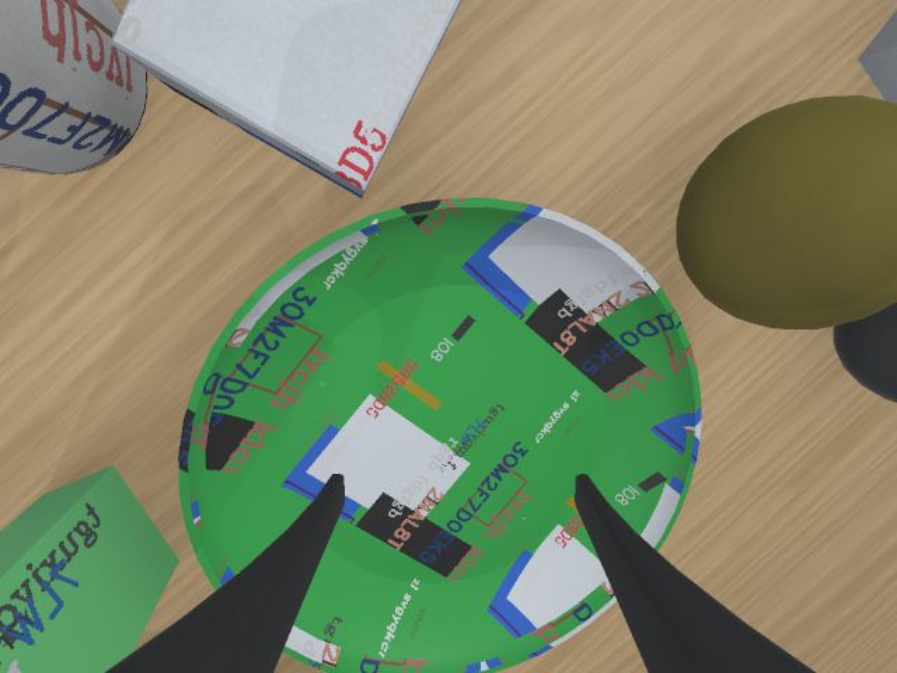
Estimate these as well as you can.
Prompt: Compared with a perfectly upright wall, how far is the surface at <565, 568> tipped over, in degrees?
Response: roughly 59°

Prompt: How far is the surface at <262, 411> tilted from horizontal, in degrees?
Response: roughly 29°

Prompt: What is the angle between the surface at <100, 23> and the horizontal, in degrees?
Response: roughly 90°

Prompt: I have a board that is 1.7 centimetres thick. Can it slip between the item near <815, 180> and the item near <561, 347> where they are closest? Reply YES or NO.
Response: NO

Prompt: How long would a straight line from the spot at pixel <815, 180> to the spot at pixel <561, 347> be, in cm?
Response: roughly 8.3 centimetres

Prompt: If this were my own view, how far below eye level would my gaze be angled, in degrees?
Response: roughly 72°

